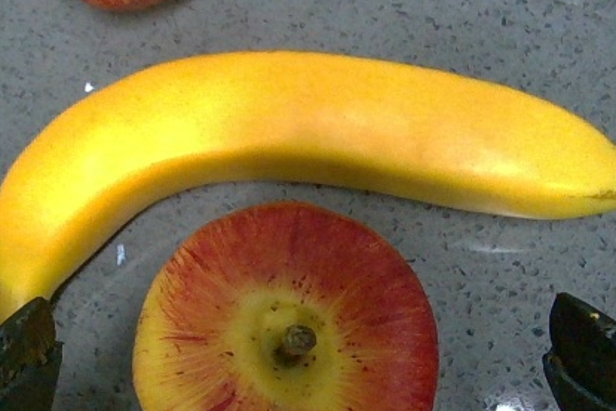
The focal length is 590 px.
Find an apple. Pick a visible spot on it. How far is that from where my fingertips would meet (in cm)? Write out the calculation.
Where the fingertips would meet: pixel (288, 304), depth: about 10.2 cm
Apple: pixel (287, 398), depth: about 11.5 cm
Forward = object depth - fingertip depth = 11.5 - 10.2 = 1.3 cm
Right of the fingertips: about 0.1 cm
Down from the fingertips: about 2.1 cm
Distance = sqrt(forward^2 + right^2 + down^2) = sqrt(1.3^2 + 0.1^2 + 2.1^2) = 2.5 cm
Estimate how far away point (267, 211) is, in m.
0.131
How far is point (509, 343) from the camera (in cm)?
16.5
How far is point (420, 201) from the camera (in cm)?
17.6
